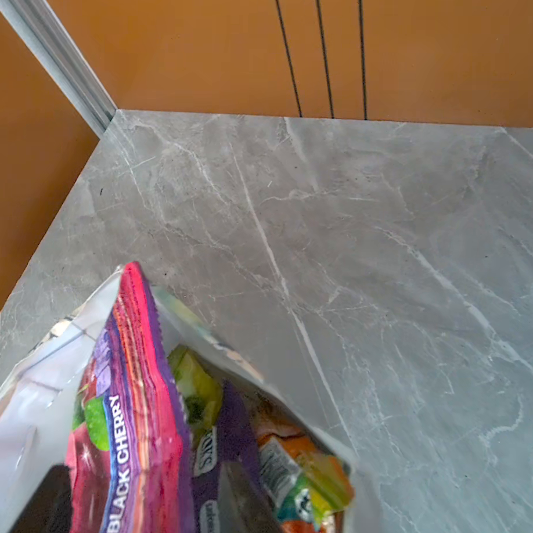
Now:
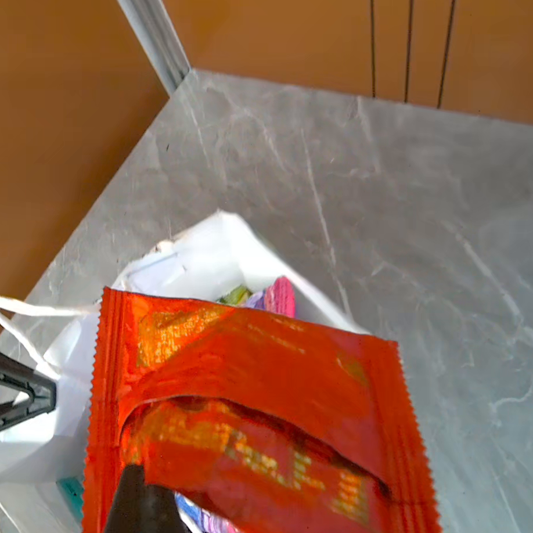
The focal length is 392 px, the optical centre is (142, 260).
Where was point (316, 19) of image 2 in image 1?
[230, 44]
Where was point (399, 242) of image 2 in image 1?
[351, 263]
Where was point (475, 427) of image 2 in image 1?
[471, 468]
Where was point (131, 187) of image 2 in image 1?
[67, 239]
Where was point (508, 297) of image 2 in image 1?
[474, 309]
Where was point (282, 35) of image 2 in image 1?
[200, 64]
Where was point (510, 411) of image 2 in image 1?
[504, 443]
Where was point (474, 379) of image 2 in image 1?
[458, 409]
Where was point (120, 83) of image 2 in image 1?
[43, 132]
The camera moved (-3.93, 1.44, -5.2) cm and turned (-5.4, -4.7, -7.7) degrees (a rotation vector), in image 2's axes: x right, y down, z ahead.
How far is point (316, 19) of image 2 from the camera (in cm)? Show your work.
Match in image 1: (230, 44)
Lens distortion: small, but non-square pixels can throw off triangulation
Depth ≈ 46.5 cm
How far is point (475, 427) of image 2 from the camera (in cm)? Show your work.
Match in image 1: (471, 468)
Lens distortion: small, but non-square pixels can throw off triangulation
Depth ≈ 32.5 cm
